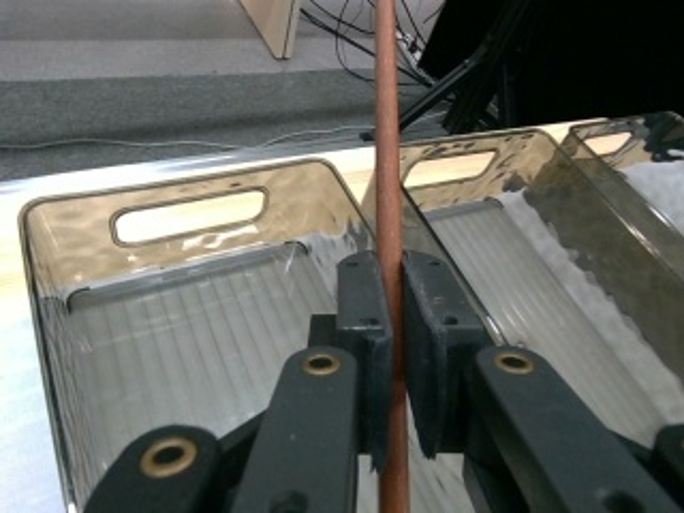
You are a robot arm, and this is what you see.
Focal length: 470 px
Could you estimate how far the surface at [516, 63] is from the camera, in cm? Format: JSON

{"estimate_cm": 135.9}

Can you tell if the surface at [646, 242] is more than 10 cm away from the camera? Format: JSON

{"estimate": true}

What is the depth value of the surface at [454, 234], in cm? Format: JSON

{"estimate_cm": 36.7}

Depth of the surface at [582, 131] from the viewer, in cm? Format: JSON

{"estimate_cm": 38.4}

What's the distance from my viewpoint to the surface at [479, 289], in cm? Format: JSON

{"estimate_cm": 33.9}

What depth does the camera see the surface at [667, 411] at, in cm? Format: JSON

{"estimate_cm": 30.7}

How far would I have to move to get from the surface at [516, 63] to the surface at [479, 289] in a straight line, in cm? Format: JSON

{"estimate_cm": 125.3}

